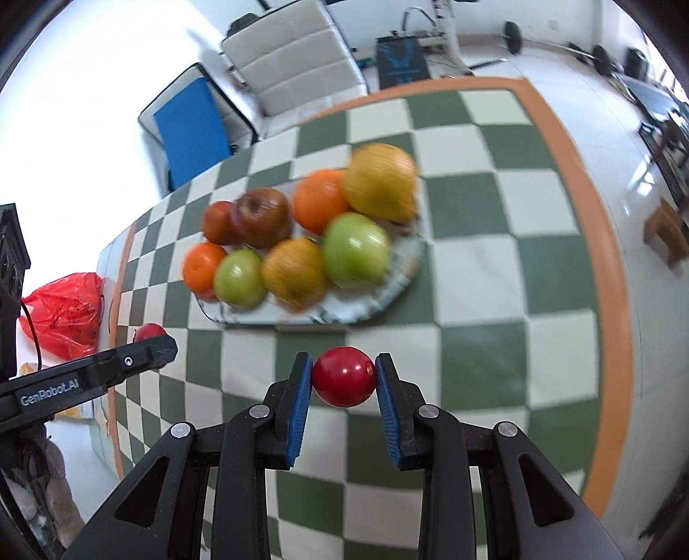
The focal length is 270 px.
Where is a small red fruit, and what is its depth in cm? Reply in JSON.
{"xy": [343, 376], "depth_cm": 10.6}
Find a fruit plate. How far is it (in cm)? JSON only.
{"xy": [340, 308], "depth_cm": 22.6}
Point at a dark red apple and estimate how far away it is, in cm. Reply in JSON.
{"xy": [218, 228], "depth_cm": 26.5}
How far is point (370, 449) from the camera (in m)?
0.20
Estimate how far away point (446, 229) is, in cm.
22.5
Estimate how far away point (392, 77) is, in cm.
103.8
